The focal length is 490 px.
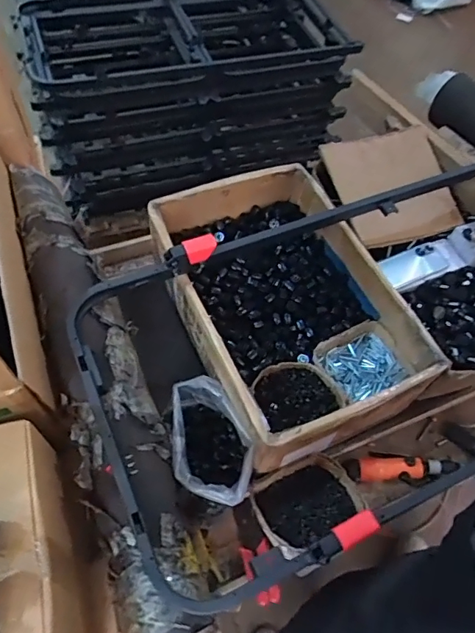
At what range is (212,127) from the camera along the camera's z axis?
5.575 feet

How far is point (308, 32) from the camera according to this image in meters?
1.883

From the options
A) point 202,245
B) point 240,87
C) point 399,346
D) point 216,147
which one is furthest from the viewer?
point 216,147

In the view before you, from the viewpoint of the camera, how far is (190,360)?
1018mm

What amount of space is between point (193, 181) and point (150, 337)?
0.955 m

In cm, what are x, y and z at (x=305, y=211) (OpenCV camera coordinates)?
(14.8, -22.8, 105.6)

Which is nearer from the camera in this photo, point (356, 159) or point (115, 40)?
point (356, 159)

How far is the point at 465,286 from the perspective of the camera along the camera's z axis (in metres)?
0.990

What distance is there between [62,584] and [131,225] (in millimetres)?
1441

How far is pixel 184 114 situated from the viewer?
162.8cm

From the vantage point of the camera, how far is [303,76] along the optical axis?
1.591 meters

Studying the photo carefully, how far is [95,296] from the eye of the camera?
0.752m

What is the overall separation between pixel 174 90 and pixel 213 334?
106.7 cm

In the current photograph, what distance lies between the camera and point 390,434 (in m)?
0.945

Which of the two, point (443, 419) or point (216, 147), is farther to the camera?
point (216, 147)

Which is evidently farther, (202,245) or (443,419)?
(443,419)

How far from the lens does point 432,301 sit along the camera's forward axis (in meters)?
0.973

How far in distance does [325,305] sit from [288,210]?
236 millimetres

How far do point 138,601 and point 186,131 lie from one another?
1483mm

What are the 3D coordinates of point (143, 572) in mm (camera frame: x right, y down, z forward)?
(-114, 309, 586)

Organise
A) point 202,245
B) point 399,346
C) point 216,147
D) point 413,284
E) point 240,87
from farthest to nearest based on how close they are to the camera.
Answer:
point 216,147 > point 240,87 > point 413,284 > point 399,346 > point 202,245

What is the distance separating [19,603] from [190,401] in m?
0.383

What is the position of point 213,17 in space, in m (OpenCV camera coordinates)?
(-0.093, -1.168, 1.896)
